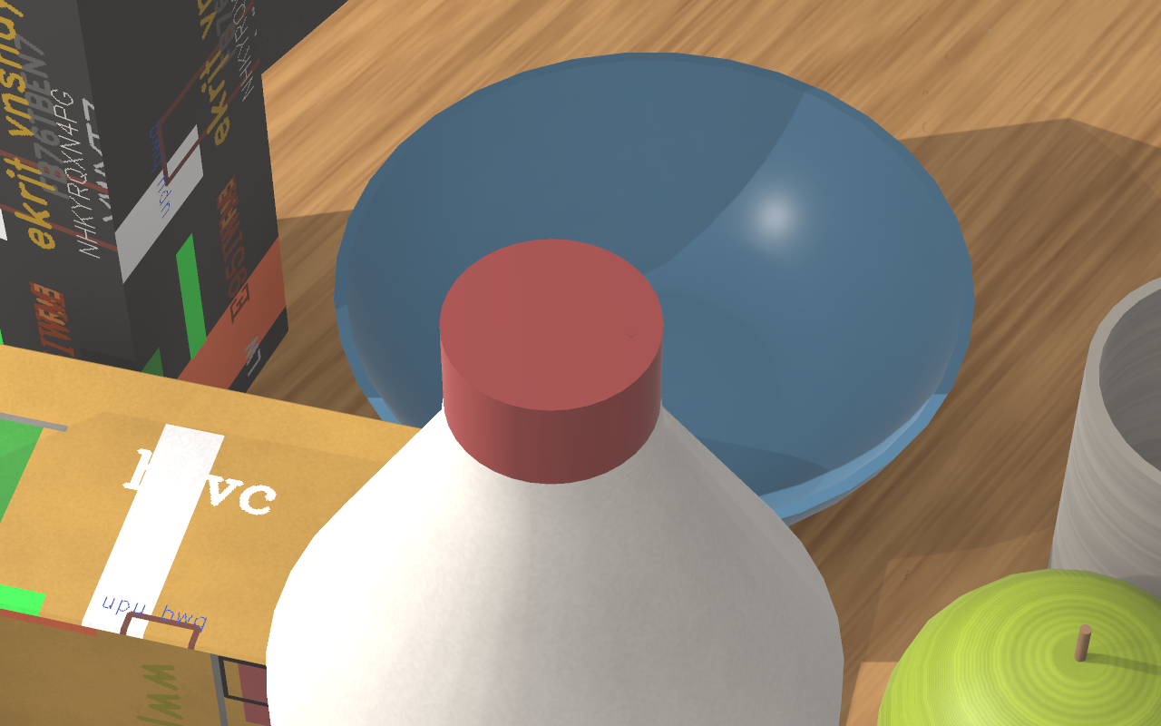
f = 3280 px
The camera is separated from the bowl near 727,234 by eight hundred fifty millimetres.
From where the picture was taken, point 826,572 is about seven hundred ninety-six millimetres away.
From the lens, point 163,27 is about seven hundred thirteen millimetres away.
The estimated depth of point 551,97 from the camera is eight hundred forty-two millimetres.
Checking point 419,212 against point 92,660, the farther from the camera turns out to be point 419,212.
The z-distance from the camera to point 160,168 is seven hundred thirty-seven millimetres.
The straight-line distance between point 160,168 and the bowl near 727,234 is one hundred seventy-five millimetres.
